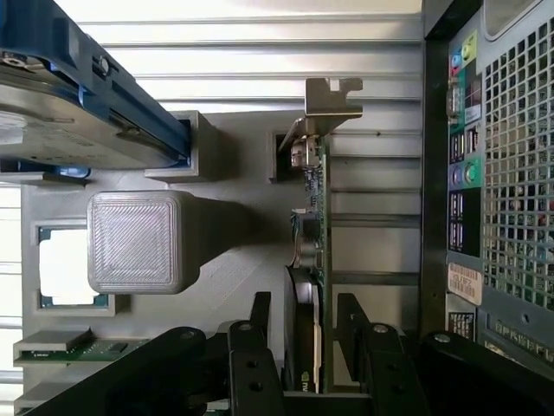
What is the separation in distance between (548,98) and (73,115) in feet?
0.577

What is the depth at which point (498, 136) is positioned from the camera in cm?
16.1

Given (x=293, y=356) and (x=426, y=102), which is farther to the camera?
(x=426, y=102)

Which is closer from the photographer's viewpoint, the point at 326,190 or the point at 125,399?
the point at 125,399

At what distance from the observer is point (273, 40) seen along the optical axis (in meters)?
0.239

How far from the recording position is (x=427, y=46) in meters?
0.214

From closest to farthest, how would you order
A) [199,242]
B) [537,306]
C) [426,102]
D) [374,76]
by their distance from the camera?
1. [199,242]
2. [537,306]
3. [426,102]
4. [374,76]

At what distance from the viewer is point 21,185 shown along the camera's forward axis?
0.239m

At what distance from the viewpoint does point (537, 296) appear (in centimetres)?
13.4

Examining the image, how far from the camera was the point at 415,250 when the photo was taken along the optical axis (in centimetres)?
23.1

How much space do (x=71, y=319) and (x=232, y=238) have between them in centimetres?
13.0

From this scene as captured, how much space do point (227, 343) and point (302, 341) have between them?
5.9 centimetres

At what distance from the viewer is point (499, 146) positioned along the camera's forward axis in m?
0.160

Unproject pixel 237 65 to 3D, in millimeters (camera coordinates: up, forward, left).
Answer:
(104, 240, 27)

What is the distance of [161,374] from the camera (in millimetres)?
87

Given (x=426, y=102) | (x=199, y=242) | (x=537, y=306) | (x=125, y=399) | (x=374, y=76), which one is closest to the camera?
(x=125, y=399)

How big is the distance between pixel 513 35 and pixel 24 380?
357 mm

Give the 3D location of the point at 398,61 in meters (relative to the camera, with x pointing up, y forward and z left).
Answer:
(0.104, 0.234, -0.084)

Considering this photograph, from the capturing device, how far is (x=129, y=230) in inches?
3.62

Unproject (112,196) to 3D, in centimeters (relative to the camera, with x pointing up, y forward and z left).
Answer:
(0.4, 9.3, 4.5)

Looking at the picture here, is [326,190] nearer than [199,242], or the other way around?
[199,242]

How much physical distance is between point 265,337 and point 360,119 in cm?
17.7
